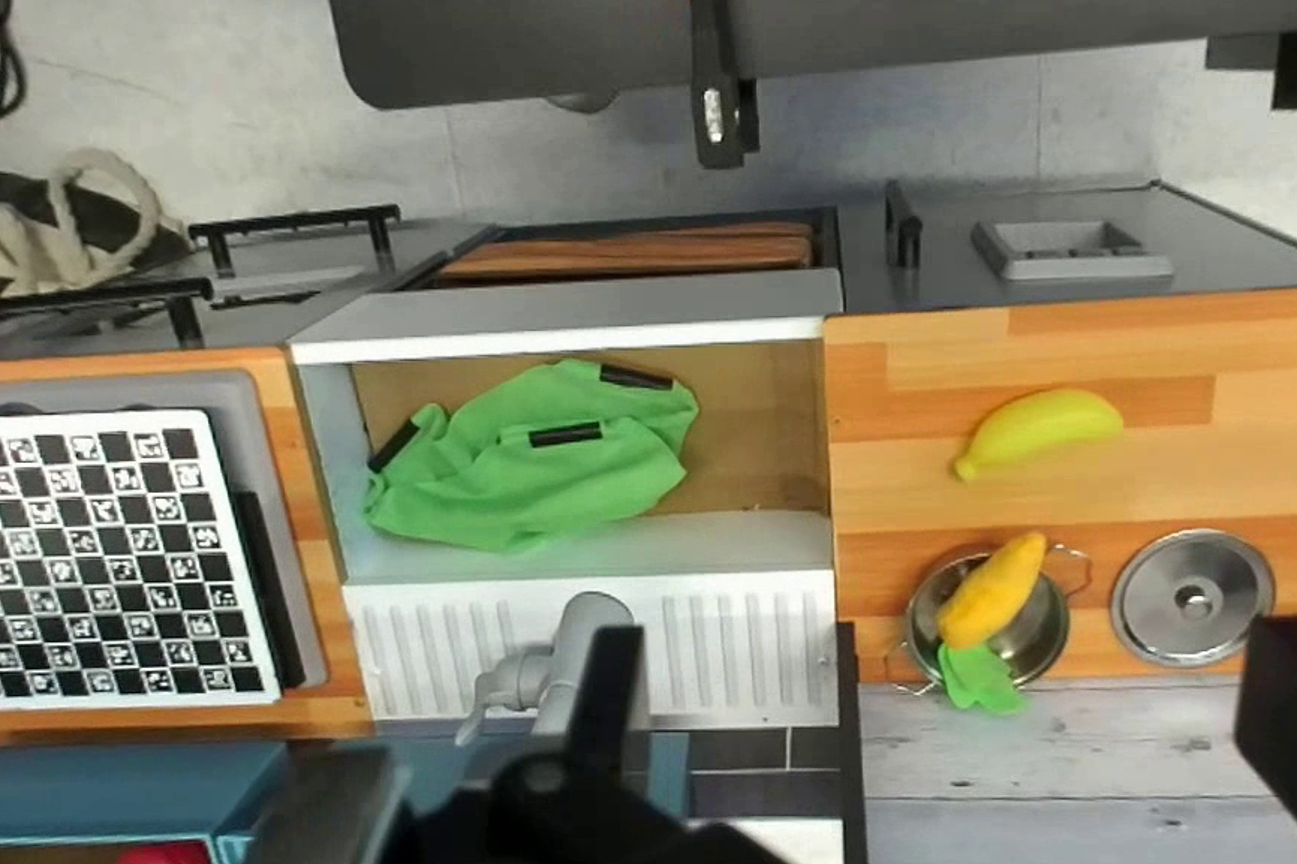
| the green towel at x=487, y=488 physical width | 0.111m |
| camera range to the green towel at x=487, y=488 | 0.764m |
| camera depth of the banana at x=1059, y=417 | 0.607m |
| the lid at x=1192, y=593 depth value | 0.660m |
